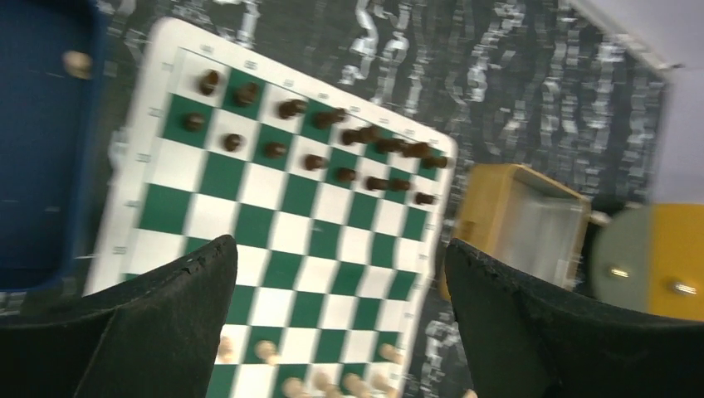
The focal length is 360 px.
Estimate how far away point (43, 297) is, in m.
0.255
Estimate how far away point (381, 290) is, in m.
0.402
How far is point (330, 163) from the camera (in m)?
0.357
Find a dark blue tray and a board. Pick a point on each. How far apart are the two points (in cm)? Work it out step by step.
Dark blue tray: pixel (47, 26), depth: about 24.2 cm
Board: pixel (335, 238), depth: about 36.8 cm
Gap across the image: about 24.9 cm
Depth gap = 36.8 - 24.2 = 12.6 cm
Total distance = sqrt(gap across the image^2 + depth gap^2) = sqrt(24.9^2 + 12.6^2) = 27.9 cm
